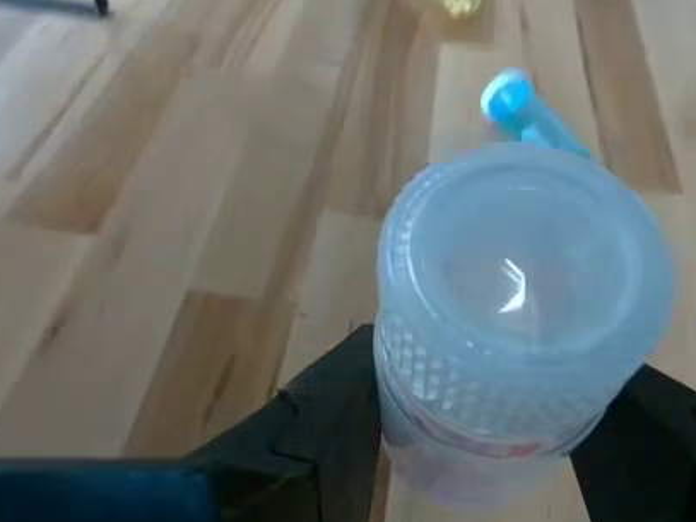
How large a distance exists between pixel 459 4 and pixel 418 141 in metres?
0.128

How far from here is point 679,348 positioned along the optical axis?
21.3 centimetres

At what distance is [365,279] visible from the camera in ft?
0.769

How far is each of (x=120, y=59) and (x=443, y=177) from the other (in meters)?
0.293

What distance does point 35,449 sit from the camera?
0.197 m

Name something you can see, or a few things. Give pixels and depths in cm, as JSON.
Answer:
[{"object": "cap", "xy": [412, 445], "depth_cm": 8.9}, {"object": "pale medicine bottle", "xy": [520, 314], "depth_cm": 6.7}]

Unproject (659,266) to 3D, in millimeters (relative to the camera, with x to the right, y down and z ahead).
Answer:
(39, 1, 65)

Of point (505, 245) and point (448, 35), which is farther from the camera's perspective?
point (448, 35)

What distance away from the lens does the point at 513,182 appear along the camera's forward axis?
73mm

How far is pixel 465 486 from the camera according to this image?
0.303 ft

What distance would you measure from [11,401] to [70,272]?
0.053 metres

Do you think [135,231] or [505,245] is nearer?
[505,245]

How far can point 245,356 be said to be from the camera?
215 mm

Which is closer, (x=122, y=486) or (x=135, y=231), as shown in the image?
(x=122, y=486)

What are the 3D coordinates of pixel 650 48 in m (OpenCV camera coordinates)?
(0.198, -0.140, 0.337)

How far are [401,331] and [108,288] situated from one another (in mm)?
190

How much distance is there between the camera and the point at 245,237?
24.7 cm

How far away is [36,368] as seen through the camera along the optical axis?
21.3cm
